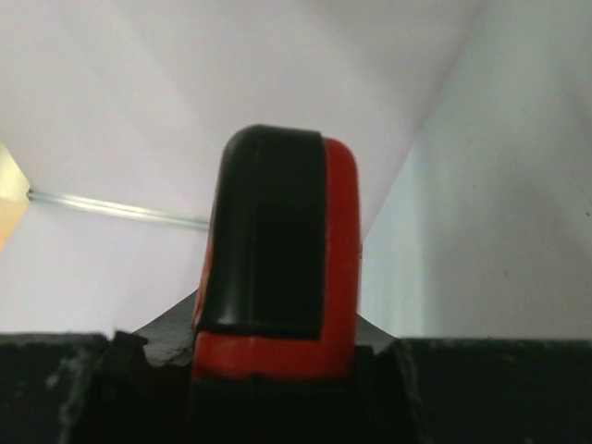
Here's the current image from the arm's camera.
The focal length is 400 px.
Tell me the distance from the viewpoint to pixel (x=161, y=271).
99.8 centimeters

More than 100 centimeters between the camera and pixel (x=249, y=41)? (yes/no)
no

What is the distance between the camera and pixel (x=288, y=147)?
7.2 centimeters

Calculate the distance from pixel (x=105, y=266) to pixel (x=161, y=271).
14.2 centimeters

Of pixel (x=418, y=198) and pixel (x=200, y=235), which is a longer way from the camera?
pixel (x=200, y=235)

